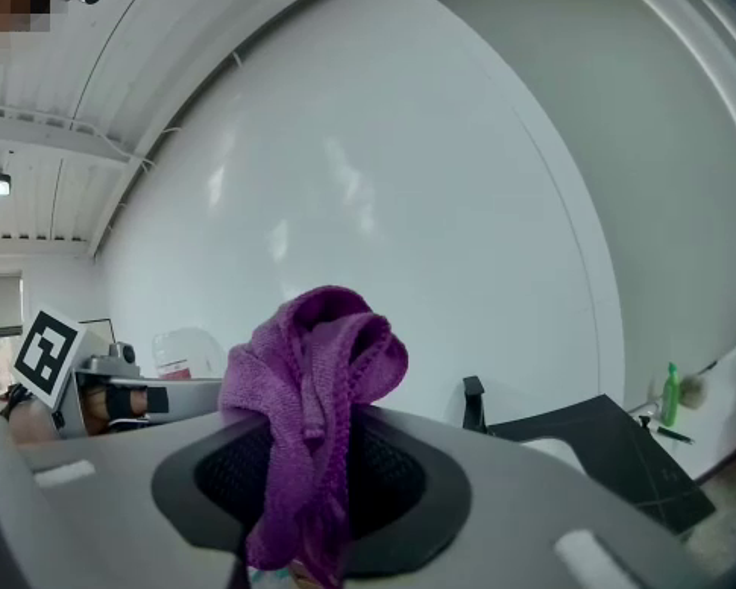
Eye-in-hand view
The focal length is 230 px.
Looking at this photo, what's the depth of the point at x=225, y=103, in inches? Maybe 35 inches.
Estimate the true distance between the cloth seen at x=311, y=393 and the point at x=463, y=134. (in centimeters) 80 centimeters
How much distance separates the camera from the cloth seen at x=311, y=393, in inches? Its depth is about 3 inches.
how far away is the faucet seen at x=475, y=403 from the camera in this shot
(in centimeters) Around 59 centimeters.
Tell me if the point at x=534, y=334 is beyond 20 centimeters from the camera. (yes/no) Yes.
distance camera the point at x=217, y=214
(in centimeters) Its depth is about 94 centimeters.
